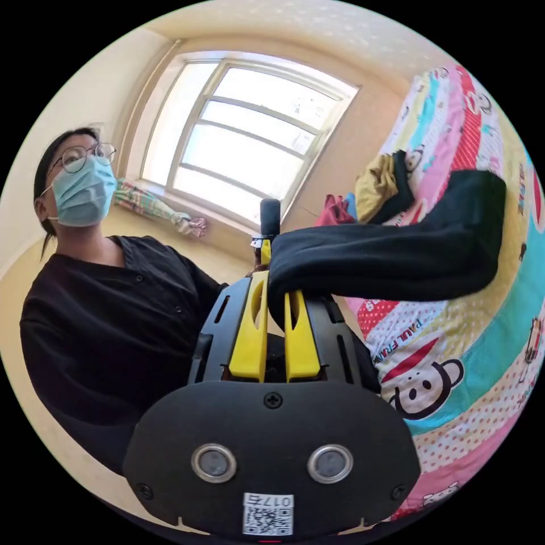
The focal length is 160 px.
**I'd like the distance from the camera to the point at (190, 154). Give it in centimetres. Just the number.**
121.1

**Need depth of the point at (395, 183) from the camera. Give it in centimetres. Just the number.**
40.9

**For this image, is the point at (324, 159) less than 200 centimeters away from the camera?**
Yep

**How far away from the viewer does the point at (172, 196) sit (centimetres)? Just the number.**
137.7

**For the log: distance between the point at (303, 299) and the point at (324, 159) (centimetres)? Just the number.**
135.7

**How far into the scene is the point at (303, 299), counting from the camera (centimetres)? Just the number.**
9.4

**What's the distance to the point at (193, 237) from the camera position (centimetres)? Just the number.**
148.0

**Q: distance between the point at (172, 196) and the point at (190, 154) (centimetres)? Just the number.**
48.9

